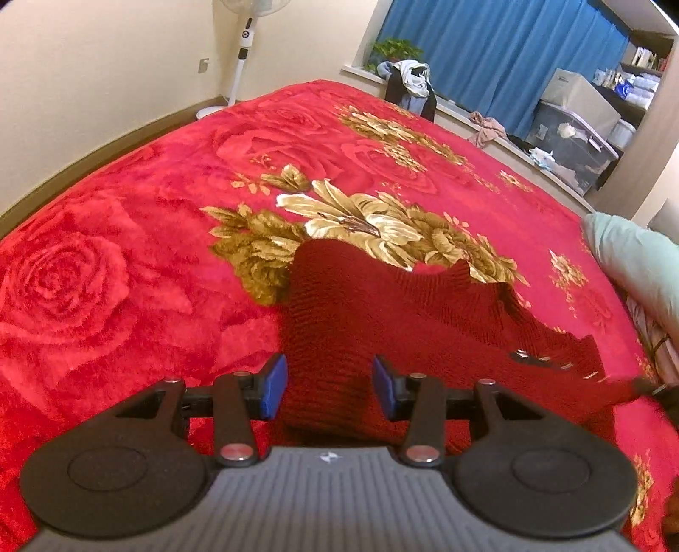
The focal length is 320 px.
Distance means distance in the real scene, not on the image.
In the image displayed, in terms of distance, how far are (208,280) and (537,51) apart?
3020 mm

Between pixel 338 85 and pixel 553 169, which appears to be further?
pixel 553 169

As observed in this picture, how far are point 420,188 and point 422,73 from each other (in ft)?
5.255

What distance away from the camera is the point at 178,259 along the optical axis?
27.7cm

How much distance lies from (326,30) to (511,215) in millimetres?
1652

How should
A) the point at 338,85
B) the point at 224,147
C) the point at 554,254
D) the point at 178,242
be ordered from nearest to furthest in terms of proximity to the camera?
the point at 178,242 → the point at 224,147 → the point at 554,254 → the point at 338,85

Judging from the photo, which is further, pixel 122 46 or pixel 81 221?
pixel 122 46

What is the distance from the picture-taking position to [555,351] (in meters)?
0.347

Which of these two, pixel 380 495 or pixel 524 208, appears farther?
pixel 524 208

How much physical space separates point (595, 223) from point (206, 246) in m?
1.584

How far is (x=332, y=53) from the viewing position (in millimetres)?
1640

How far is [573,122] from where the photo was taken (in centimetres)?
153.9

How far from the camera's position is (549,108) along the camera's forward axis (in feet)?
6.077

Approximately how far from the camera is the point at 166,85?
54.13 inches

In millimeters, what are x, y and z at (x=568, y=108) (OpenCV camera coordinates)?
(1794, -1315, 1632)

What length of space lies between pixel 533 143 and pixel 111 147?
9.700 feet

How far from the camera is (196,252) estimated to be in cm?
29.3

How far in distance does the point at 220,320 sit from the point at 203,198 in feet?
0.599

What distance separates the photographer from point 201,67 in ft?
4.998

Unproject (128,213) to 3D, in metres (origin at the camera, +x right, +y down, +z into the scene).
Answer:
(-0.221, -0.076, 0.294)

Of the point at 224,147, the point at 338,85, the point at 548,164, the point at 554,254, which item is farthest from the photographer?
the point at 548,164

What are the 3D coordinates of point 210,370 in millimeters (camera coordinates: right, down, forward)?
(-88, 64, 217)

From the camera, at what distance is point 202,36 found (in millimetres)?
1357
